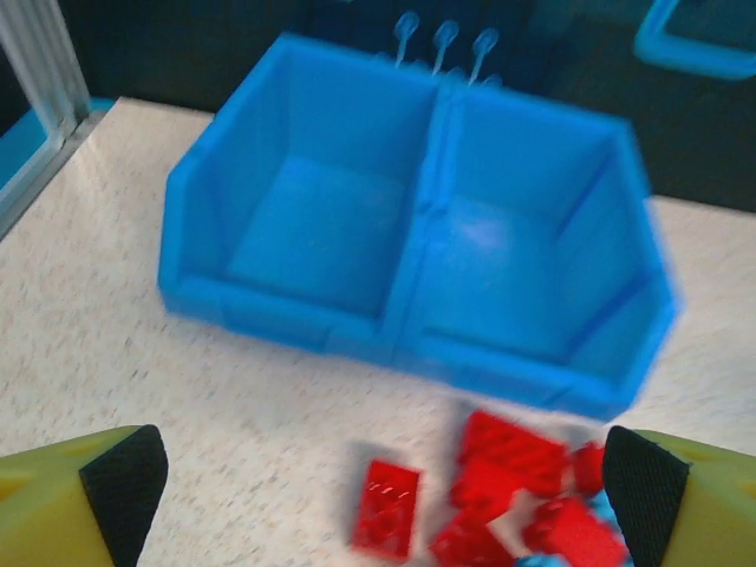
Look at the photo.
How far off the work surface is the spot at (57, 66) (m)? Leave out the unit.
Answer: 0.030
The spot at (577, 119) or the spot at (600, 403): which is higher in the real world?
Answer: spot at (577, 119)
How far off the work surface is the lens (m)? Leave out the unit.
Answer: 0.295
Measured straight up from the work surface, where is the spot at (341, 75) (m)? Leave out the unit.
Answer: 0.096
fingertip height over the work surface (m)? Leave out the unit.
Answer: 0.202
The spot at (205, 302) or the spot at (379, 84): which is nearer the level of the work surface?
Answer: spot at (205, 302)
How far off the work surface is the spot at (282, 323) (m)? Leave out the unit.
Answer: 0.044
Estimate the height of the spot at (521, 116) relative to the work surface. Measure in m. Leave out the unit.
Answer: 0.099
